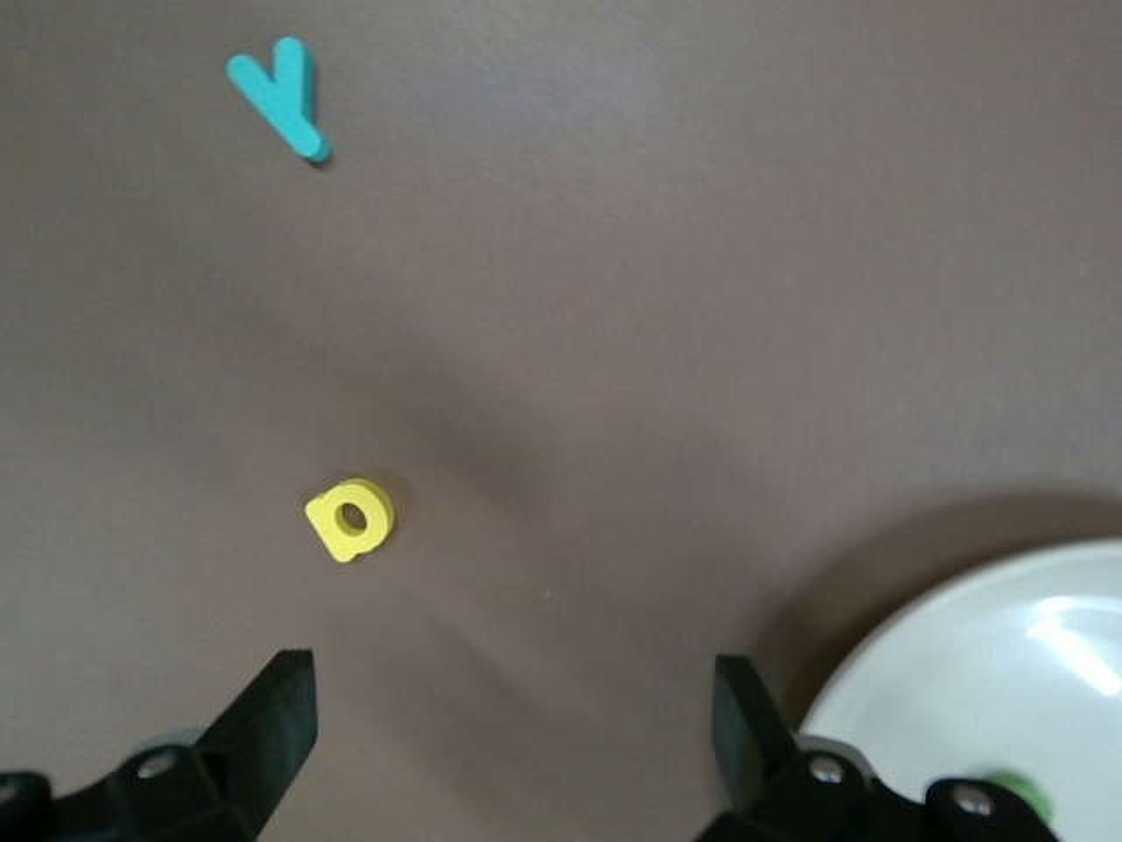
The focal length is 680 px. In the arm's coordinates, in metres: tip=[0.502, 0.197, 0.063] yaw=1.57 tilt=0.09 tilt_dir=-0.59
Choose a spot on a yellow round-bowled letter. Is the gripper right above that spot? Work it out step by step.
Yellow round-bowled letter: at (353, 520)
Going straight down, the gripper lands at: (541, 561)
Offset right in the picture ≈ -0.064 m
Offset up in the picture ≈ 0.015 m
Picture right, in the arm's axes = (cos(yaw), sin(yaw)) = (cos(1.57), sin(1.57)) = (0.001, 1.000)
Picture up, in the arm's axes = (-sin(yaw), cos(yaw)) = (-1.000, 0.001)
Move = offset right * picture right + offset up * picture up = -0.064 * (0.001, 1.000) + 0.015 * (-1.000, 0.001) = (-0.015, -0.064) m
Goal = tip + move = (0.502, 0.197) + (-0.015, -0.064) = (0.487, 0.133) m
Length of the move = sqrt((-0.015)^2 + (-0.064)^2) = 0.066 m
Lined up (within 0.02 m)? 0.066 >= 0.02, so no
